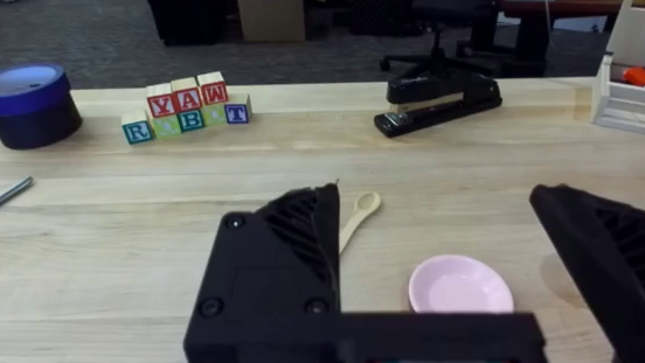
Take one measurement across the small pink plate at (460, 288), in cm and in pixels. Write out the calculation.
Real size ≈ 7.7 cm
Edges: (408, 283), (505, 283)
Size in the image = 505 - 408 = 97 px
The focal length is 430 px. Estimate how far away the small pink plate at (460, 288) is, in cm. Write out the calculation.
Depth = focal length · real size / size in the image = 430 · 7.7 / 97 = 34.1 cm
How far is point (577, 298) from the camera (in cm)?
34.0
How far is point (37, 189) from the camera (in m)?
0.47
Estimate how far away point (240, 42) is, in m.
3.22
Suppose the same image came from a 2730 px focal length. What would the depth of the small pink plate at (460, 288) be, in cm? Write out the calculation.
Depth = focal length · real size / size in the image = 2730 · 7.7 / 97 = 216.7 cm
